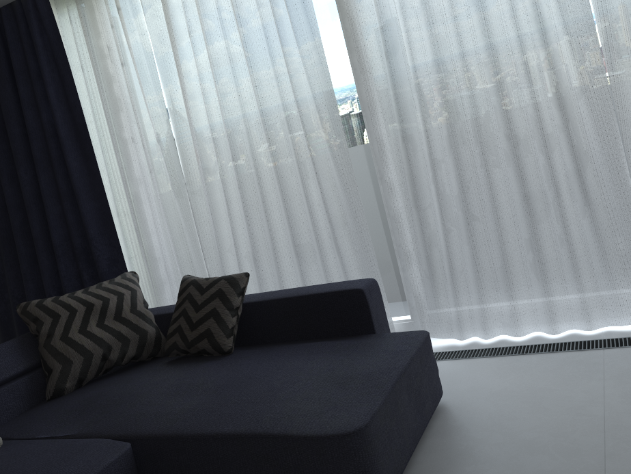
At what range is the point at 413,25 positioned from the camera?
9.46ft

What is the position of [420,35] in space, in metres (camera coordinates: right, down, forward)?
(0.52, -1.00, 2.90)

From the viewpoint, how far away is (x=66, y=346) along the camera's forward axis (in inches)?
112

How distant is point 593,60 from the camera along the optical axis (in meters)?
2.57

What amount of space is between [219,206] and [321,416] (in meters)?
1.94

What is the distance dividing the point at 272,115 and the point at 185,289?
1075 millimetres

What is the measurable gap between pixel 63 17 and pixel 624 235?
3.55 m

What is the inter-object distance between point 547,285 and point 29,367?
2419mm

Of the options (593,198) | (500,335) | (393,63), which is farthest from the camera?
(500,335)

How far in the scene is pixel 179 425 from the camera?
215 centimetres

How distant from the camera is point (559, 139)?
2728mm

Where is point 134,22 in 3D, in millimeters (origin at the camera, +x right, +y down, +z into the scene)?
(-1109, -1312, 3612)

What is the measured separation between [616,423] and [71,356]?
7.36ft

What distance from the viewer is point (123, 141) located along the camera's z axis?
12.7 ft

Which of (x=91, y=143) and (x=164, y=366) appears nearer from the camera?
(x=164, y=366)

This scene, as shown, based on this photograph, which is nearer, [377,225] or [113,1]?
[377,225]

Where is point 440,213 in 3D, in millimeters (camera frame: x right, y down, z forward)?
(626, -116, 3003)

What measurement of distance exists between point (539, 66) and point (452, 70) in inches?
15.8

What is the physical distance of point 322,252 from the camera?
11.1 ft

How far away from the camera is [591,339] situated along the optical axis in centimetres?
276

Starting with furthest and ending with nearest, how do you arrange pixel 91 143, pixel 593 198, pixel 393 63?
pixel 91 143, pixel 393 63, pixel 593 198

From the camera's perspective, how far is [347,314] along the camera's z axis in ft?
8.80

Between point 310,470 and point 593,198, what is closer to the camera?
point 310,470
